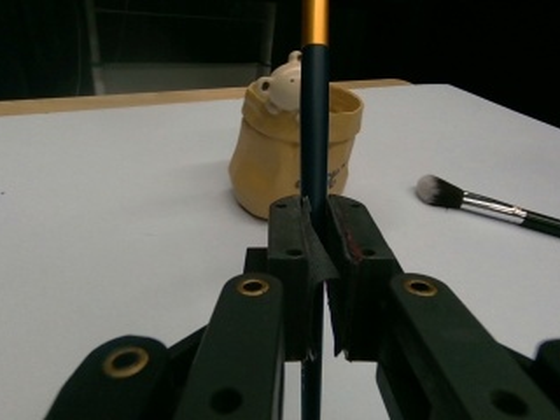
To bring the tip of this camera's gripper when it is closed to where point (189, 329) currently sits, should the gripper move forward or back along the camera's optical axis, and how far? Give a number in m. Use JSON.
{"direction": "forward", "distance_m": 0.064}

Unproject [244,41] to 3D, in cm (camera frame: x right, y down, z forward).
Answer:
(-16.4, -77.2, 173.3)

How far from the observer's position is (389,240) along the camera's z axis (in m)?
0.256

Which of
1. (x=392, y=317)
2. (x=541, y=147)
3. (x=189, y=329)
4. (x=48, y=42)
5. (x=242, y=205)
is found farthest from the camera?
(x=48, y=42)

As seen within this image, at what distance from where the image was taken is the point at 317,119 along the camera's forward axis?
3.52 inches

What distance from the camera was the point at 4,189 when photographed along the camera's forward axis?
0.248 metres

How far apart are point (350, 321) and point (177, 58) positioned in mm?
1780

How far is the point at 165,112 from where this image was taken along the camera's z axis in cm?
39.1

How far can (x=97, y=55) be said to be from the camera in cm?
144.8

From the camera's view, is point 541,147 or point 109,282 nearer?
point 109,282

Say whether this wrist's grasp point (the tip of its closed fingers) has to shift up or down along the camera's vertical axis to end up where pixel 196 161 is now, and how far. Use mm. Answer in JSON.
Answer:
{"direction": "up", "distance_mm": 47}

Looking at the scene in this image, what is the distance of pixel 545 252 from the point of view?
269mm

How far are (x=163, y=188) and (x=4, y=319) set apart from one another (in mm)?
132

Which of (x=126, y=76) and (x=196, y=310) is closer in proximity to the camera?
(x=196, y=310)

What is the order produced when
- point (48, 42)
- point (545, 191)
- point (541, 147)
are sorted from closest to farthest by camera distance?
point (545, 191) < point (541, 147) < point (48, 42)

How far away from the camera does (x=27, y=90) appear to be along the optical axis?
1.438 m

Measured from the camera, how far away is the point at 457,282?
230 millimetres

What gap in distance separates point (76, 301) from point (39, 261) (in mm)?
38

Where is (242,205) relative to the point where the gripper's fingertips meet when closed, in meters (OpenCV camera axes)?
(-0.035, -0.011, 0.155)

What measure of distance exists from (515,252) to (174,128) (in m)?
0.302

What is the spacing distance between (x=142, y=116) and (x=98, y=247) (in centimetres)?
20.2

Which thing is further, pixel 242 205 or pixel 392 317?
pixel 242 205

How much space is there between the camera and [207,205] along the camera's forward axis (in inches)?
10.37

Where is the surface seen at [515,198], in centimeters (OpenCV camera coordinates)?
(20.6, -1.0, 33.2)

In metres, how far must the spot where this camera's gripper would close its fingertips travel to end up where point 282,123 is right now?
0.120

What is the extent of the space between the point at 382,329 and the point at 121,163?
271 mm

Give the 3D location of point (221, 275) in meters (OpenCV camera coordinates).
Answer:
(-0.032, 0.036, 0.210)
